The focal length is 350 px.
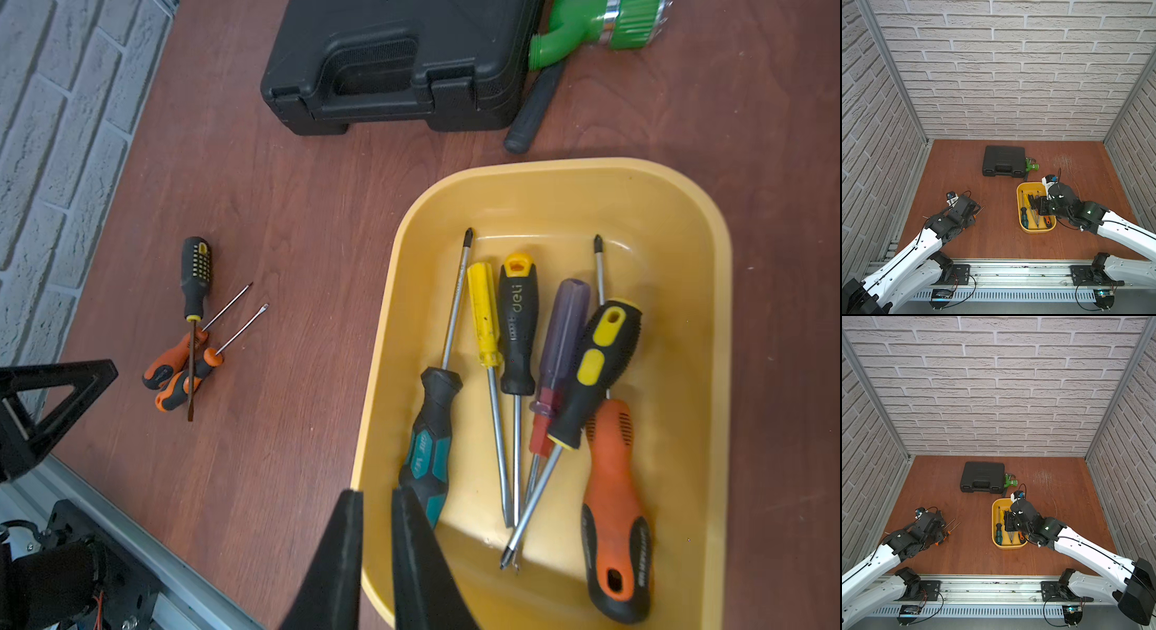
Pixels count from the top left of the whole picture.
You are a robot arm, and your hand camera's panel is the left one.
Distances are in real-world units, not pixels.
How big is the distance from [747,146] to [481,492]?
26.3 centimetres

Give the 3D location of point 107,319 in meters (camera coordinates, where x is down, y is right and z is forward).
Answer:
(0.006, -0.422, 0.431)

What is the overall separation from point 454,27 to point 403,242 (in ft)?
0.511

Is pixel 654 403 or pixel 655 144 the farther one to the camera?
pixel 655 144

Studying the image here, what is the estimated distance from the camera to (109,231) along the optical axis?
1.569 feet

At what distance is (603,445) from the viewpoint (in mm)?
208

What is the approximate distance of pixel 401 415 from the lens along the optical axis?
0.800ft

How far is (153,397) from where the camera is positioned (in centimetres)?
36.4

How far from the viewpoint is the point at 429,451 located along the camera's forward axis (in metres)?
0.229

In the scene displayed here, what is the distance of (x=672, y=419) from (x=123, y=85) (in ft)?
2.901

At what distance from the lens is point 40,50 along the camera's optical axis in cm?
47.1

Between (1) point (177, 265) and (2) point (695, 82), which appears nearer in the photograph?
(2) point (695, 82)

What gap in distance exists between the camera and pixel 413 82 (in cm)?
26.9

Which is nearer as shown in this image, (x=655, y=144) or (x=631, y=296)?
(x=631, y=296)

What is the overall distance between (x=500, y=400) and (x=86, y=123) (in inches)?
30.36

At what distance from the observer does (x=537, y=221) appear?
0.836ft

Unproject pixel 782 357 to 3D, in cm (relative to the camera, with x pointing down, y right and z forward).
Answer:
(2.1, 19.4, 21.5)
